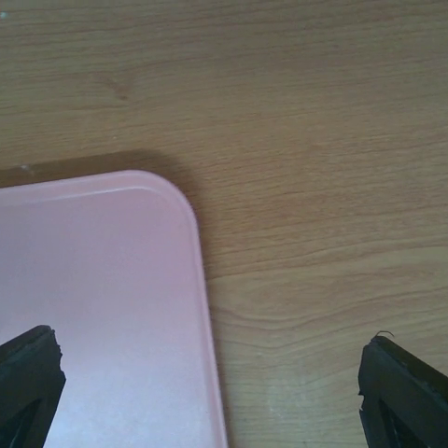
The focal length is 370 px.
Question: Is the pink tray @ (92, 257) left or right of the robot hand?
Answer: left

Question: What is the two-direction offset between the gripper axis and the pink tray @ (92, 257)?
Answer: left by 69 mm, down by 35 mm

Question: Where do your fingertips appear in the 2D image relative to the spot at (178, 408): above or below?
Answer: above

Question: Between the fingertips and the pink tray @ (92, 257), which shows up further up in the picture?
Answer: the pink tray @ (92, 257)

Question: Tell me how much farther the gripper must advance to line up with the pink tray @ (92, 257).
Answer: 106 mm

